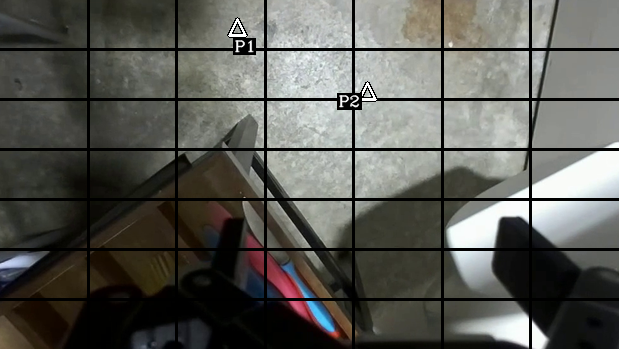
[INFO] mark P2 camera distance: 43.6 inches
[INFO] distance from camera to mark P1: 41.4 inches
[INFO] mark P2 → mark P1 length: 13.3 inches
